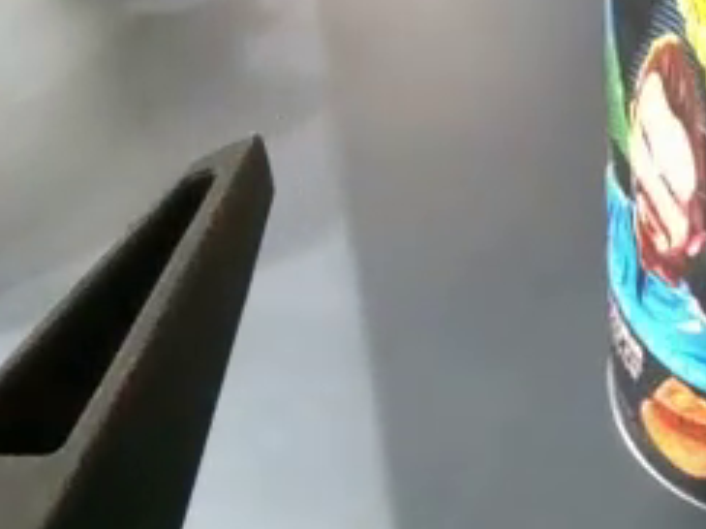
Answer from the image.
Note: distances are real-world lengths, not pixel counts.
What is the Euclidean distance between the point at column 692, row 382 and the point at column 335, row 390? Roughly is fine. 0.11 metres
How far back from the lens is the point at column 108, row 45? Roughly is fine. 0.34 metres
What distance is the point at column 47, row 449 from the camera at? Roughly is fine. 0.09 metres
